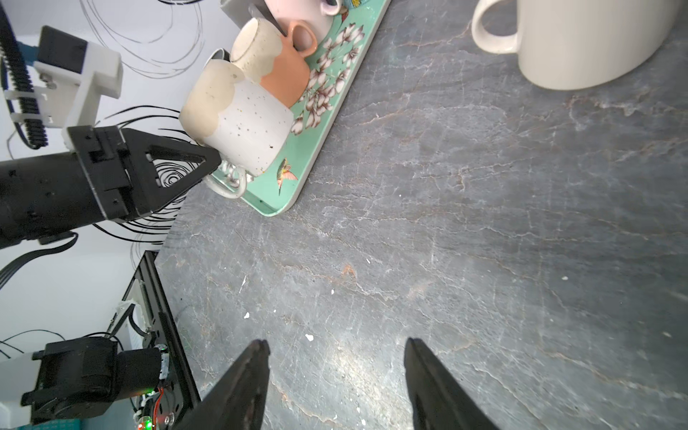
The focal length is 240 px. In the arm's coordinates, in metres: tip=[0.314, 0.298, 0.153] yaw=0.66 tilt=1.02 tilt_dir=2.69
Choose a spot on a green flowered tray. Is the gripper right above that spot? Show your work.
Green flowered tray: at (335, 60)
Where the gripper would land: (431, 335)
Offset right in the picture ~ -0.081 m
Offset up in the picture ~ 0.353 m
Picture right, in the arm's axes = (cos(yaw), sin(yaw)) = (cos(0.66), sin(0.66)) = (0.790, 0.613)
Picture up, in the arm's axes = (-sin(yaw), cos(yaw)) = (-0.613, 0.790)
Move = offset right * picture right + offset up * picture up = -0.081 * (0.790, 0.613) + 0.353 * (-0.613, 0.790) = (-0.280, 0.229) m
Goal = tip + move = (0.314, 0.298) + (-0.280, 0.229) = (0.034, 0.527) m
Length of the move = sqrt((-0.280)**2 + 0.229**2) = 0.362 m
Lined up (within 0.02 m)? 0.362 >= 0.02, so no
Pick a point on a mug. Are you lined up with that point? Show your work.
Mug: at (263, 54)
Where the gripper would land: (431, 335)
Offset right in the picture ~ -0.146 m
Offset up in the picture ~ 0.327 m
Picture right, in the arm's axes = (cos(yaw), sin(yaw)) = (cos(0.66), sin(0.66)) = (0.790, 0.613)
Picture up, in the arm's axes = (-sin(yaw), cos(yaw)) = (-0.613, 0.790)
Move = offset right * picture right + offset up * picture up = -0.146 * (0.790, 0.613) + 0.327 * (-0.613, 0.790) = (-0.316, 0.169) m
Goal = tip + move = (0.314, 0.298) + (-0.316, 0.169) = (-0.002, 0.467) m
Length of the move = sqrt((-0.316)**2 + 0.169**2) = 0.358 m
Lined up (within 0.02 m)? 0.358 >= 0.02, so no
